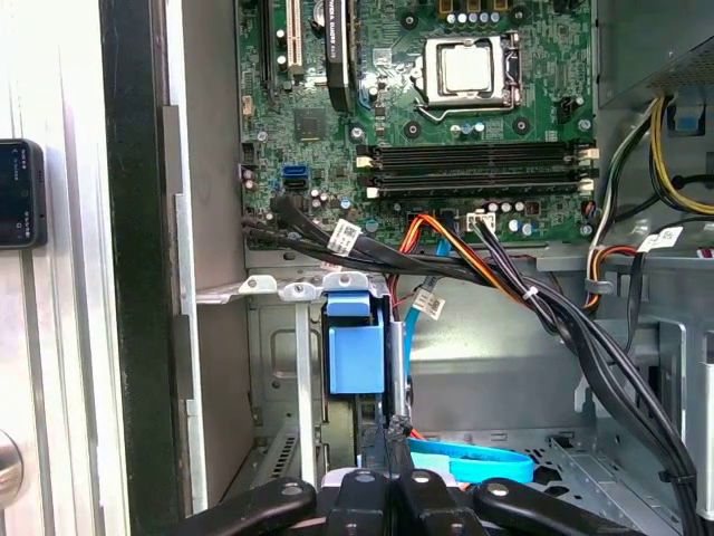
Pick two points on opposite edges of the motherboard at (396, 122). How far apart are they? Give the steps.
Actual span ≈ 24.3 cm
Opposite edges: (241, 122), (592, 122)
Span in the image = 592 − 241 = 351 px
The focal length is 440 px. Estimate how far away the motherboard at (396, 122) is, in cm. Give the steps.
Depth = focal length × actual span / span in the image = 440 × 24.3 / 351 = 30.5 cm
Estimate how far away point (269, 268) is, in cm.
32.1
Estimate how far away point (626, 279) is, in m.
0.261
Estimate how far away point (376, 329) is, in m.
0.172
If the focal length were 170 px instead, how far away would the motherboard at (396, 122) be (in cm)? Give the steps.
Depth = focal length × actual span / span in the image = 170 × 24.3 / 351 = 11.8 cm
